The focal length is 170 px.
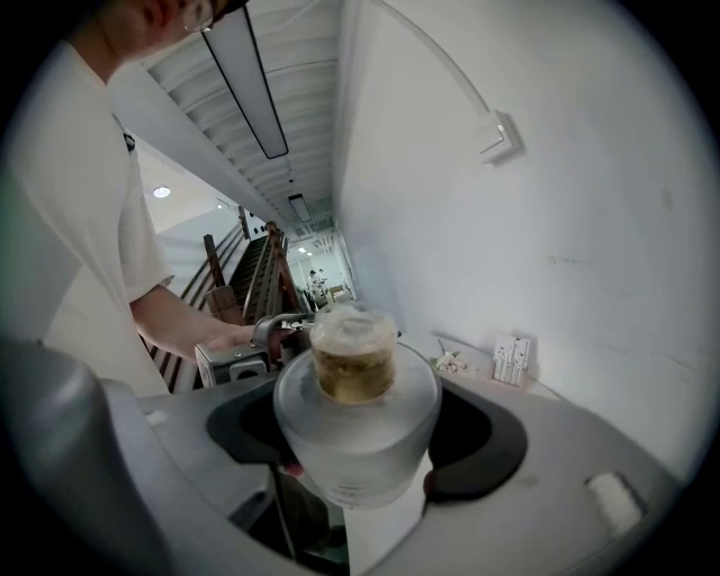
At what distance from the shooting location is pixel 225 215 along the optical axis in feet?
12.506

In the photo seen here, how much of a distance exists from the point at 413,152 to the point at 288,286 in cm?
299.8

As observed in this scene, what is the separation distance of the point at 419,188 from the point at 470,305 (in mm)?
466

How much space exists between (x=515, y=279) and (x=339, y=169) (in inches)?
81.95

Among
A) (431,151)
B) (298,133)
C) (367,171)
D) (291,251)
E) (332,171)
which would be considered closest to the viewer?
(431,151)

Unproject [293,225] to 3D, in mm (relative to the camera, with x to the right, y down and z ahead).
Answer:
(-1769, -1630, 4230)

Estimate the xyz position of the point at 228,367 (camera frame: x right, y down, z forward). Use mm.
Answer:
(-98, 61, 103)

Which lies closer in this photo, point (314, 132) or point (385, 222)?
point (385, 222)

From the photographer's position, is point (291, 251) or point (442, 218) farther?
point (291, 251)

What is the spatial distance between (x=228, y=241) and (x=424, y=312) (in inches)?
191.68

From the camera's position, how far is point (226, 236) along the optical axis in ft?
11.841

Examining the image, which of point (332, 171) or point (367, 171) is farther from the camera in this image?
point (332, 171)

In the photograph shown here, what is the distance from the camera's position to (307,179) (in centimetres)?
239.4

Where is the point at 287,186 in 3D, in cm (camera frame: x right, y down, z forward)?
(-115.4, -161.2, 238.2)

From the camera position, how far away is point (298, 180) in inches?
91.52

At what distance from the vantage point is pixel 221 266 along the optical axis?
3156 mm

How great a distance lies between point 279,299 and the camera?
2.580 metres

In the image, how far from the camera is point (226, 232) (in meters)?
3.724

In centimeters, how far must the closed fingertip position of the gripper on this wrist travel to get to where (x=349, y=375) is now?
3.8

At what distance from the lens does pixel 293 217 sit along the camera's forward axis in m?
3.851

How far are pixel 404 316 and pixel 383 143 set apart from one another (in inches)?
44.21

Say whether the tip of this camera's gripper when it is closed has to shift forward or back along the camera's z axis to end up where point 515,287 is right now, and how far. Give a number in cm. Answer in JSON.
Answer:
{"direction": "forward", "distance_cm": 22.2}

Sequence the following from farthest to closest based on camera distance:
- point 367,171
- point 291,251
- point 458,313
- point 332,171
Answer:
point 291,251, point 332,171, point 367,171, point 458,313

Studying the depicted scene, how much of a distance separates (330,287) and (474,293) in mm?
4642

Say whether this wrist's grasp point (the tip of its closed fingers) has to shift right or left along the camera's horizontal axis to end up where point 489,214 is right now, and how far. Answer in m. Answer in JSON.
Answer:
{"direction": "right", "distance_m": 0.327}

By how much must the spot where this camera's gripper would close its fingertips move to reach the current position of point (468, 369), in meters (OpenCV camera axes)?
(0.311, 0.178, 0.294)

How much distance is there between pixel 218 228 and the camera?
340.8cm
